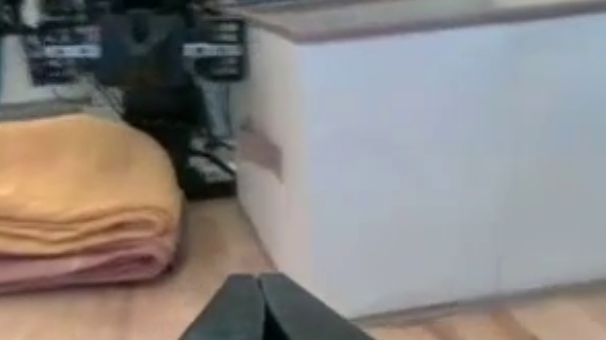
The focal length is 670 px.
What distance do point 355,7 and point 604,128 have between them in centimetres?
30.0

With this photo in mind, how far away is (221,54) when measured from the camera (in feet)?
1.947

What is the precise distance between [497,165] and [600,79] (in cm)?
8.8

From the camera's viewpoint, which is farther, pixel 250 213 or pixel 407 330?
pixel 250 213

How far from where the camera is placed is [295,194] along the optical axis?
47.0cm

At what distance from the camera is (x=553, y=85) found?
1.570 feet

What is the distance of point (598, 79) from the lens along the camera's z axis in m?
0.488

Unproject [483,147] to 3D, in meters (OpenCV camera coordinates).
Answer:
(0.117, -0.015, 0.476)

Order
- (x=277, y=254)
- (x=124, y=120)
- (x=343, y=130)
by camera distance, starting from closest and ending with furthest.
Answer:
(x=343, y=130) → (x=277, y=254) → (x=124, y=120)

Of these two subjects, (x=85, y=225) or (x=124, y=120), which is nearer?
(x=85, y=225)

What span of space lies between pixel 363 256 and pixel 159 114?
35.0 centimetres

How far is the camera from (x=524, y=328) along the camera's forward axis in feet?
1.560

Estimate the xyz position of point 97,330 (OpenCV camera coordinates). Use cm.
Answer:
(-15.6, 12.2, 48.8)

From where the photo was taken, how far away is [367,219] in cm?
46.6

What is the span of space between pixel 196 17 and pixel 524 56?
277 millimetres

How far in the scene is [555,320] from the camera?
489mm

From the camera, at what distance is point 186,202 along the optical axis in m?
0.759

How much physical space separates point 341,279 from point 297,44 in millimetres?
164

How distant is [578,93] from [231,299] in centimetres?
44.2

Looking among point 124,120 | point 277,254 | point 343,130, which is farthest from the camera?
point 124,120

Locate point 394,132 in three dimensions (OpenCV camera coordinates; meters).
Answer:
(0.057, -0.024, 0.452)

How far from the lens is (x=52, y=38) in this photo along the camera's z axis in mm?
569
